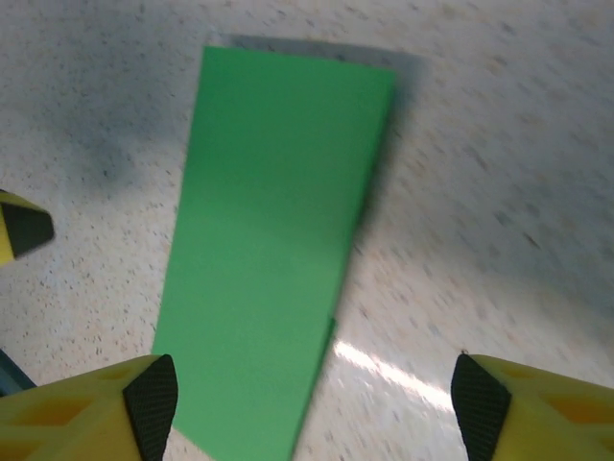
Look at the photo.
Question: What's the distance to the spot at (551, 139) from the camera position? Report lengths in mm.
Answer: 123 mm or so.

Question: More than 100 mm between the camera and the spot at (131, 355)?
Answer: Yes.

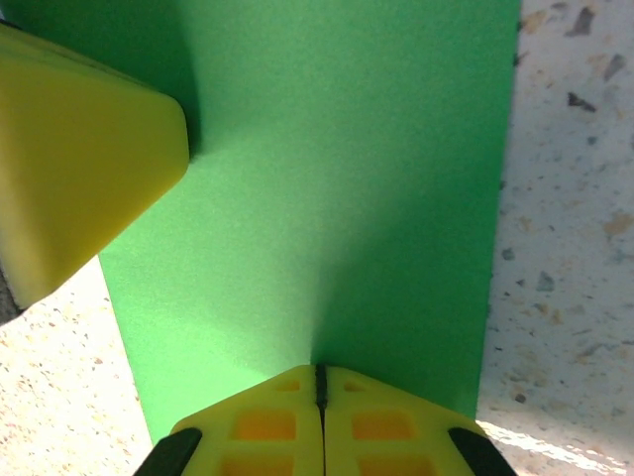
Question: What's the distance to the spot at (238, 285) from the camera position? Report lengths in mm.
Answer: 91 mm or so.

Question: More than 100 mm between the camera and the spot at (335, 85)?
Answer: No.

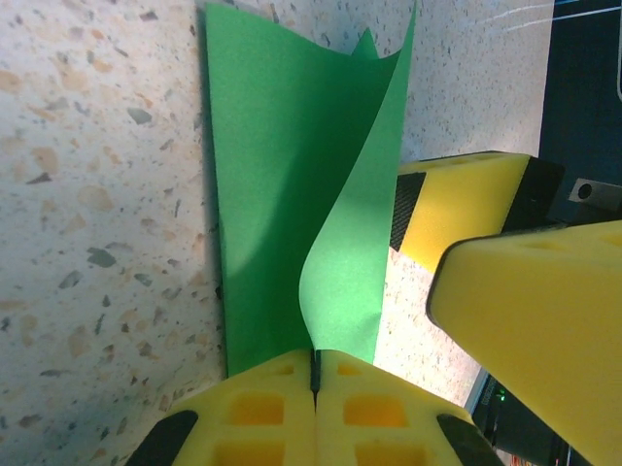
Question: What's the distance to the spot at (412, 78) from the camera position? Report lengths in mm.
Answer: 160 mm or so.

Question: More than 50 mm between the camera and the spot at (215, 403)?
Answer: Yes.

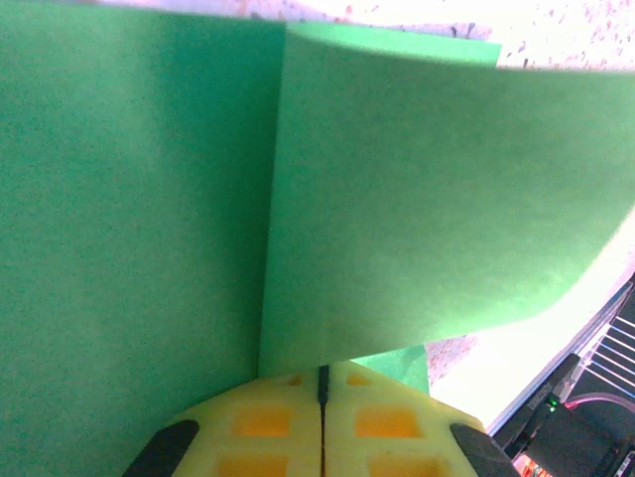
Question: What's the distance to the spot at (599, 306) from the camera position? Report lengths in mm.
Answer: 429 mm or so.

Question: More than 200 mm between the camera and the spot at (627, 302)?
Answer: Yes.

